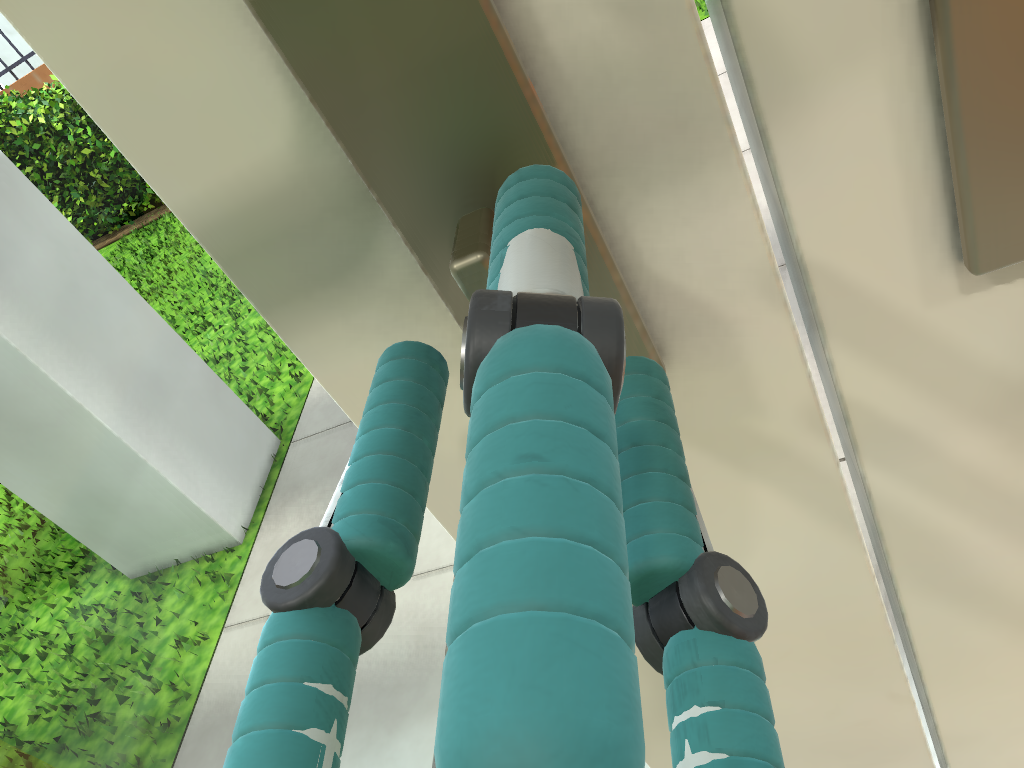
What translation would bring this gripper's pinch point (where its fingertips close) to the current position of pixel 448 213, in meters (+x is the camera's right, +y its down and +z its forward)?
(-0.015, -0.031, 0.021)

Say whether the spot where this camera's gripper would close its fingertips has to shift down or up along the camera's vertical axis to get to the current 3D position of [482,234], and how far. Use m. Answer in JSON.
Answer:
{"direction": "up", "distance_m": 0.023}

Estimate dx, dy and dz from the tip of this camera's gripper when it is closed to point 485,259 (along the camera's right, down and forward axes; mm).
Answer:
(-7, -18, 1)

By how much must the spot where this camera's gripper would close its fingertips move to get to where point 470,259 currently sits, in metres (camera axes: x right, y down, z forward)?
(-0.010, -0.018, 0.001)

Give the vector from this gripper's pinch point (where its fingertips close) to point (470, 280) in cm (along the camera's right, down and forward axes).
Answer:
(-1.0, -1.5, 0.3)

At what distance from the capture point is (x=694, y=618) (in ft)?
0.348

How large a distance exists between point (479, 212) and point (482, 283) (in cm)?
1.7

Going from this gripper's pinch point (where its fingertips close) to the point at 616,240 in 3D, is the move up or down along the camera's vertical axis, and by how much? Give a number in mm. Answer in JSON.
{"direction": "up", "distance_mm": 27}

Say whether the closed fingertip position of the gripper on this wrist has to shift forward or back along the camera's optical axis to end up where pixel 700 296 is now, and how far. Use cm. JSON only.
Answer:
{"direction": "forward", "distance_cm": 3.9}

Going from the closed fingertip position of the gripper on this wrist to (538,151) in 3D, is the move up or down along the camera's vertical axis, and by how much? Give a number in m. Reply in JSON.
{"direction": "up", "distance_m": 0.040}

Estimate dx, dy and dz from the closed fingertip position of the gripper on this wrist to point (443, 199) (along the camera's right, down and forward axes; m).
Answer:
(-0.016, -0.033, 0.019)

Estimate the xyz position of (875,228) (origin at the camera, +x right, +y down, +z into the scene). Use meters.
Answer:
(0.076, -0.032, 0.158)

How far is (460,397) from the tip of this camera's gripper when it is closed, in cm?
6.4

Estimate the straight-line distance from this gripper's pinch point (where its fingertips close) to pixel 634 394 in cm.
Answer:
2.1

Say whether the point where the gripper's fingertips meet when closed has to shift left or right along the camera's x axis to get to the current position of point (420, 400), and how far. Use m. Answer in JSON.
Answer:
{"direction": "left", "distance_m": 0.018}

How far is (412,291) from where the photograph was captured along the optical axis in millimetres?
172

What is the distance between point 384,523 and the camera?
0.365 ft

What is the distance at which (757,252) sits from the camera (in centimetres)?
16.2
